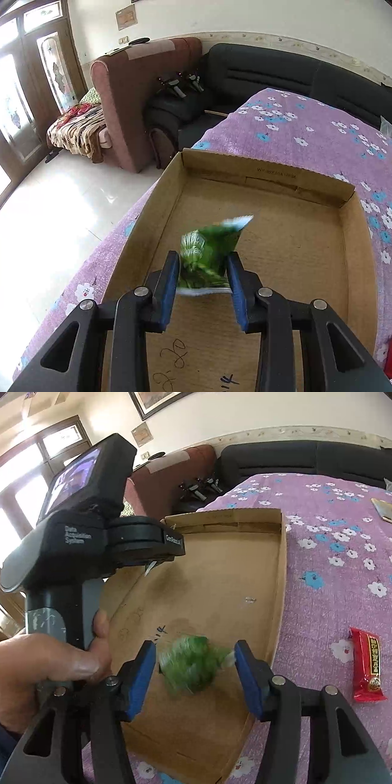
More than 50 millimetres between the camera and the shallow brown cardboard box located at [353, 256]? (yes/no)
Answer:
yes
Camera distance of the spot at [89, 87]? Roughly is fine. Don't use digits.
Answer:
two thousand two hundred thirty millimetres
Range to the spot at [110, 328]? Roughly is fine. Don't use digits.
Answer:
sixty-one millimetres
